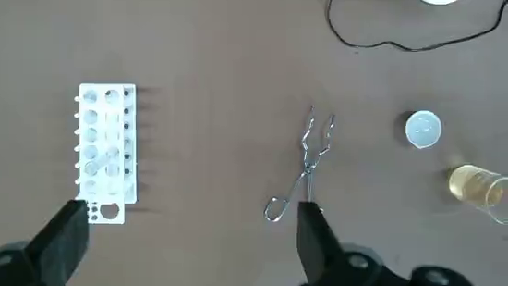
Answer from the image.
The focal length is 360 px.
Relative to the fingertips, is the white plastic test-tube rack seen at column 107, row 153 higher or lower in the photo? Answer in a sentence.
The white plastic test-tube rack seen at column 107, row 153 is higher in the photo.
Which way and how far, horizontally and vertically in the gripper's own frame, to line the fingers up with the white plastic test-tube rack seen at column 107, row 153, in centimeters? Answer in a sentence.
The sideways and vertical offset from the gripper's axis to the white plastic test-tube rack seen at column 107, row 153 is 16.6 centimeters to the left and 10.0 centimeters down.
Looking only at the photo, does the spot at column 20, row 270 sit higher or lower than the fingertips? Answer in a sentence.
The spot at column 20, row 270 is lower in the photo.
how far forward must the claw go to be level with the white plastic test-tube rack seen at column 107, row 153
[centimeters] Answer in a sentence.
Projected onto the approach axis, the distance from the fingertips to the white plastic test-tube rack seen at column 107, row 153 comes to 39.7 centimeters.
